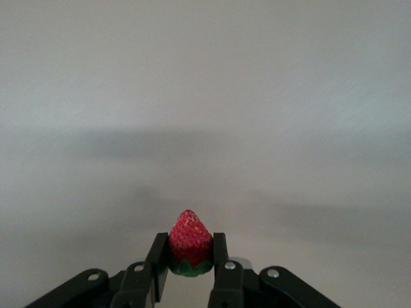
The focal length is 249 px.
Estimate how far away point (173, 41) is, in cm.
24.2
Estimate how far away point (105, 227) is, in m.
0.28
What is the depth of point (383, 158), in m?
0.23
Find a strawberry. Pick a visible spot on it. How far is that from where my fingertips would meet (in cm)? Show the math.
Where the fingertips would meet: at (191, 245), depth ≈ 16.4 cm
Strawberry: at (190, 241), depth ≈ 14.5 cm
Forward = object depth − fingertip depth = 14.5 − 16.4 = -1.9 cm
Right of the fingertips ≈ 0.1 cm
Down from the fingertips ≈ -0.9 cm
Distance = √(forward² + right² + down²) = √((-1.9)² + 0.1² + (-0.9)²) = 2.1 cm
